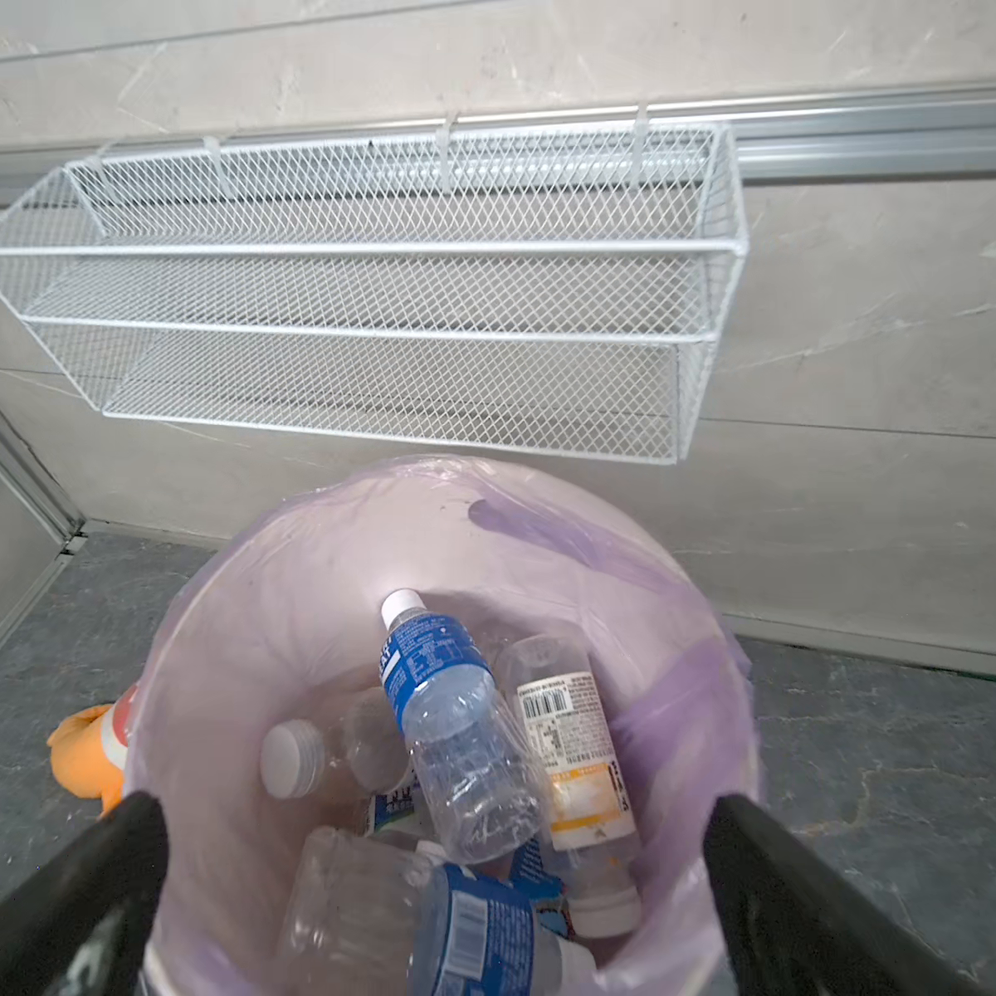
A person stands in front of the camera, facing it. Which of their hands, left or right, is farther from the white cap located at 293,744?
left
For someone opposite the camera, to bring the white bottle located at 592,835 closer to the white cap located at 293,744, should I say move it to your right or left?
right
